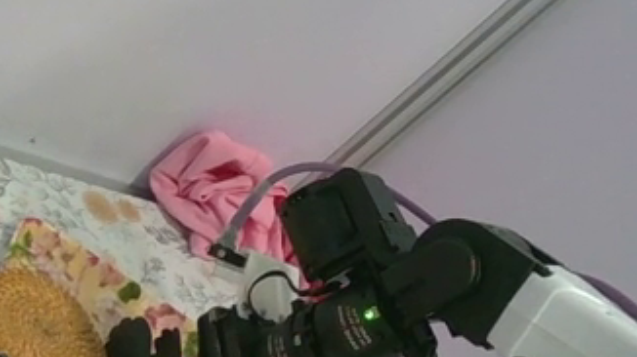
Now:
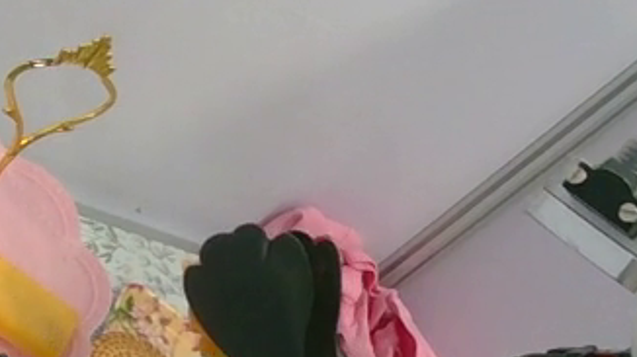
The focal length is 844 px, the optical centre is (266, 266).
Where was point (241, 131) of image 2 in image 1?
[138, 49]
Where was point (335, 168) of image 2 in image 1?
[240, 88]
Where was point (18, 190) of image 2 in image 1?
out of view
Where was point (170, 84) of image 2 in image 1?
out of view
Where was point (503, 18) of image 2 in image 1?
out of view
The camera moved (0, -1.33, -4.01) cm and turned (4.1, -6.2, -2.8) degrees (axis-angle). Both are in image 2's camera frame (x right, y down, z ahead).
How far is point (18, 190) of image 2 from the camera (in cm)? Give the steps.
In image 1: out of view, so can't triangulate
Depth by eye: about 39.4 cm
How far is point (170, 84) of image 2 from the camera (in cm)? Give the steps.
In image 1: out of view, so can't triangulate
Depth by eye: about 73.1 cm
